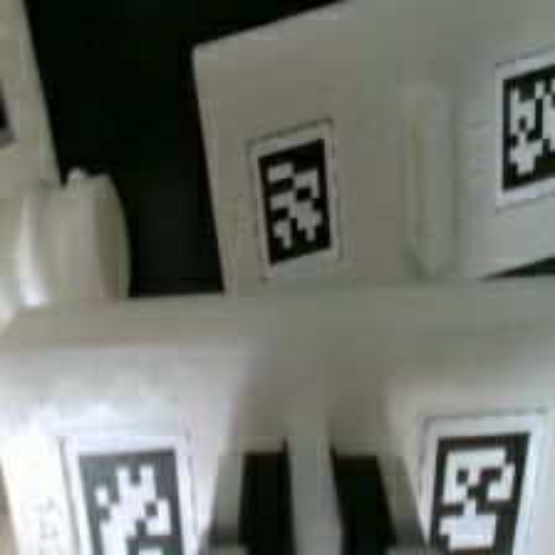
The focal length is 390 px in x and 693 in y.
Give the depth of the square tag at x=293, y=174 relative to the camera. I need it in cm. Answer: 11.9 cm.
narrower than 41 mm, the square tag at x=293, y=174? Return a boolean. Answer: True
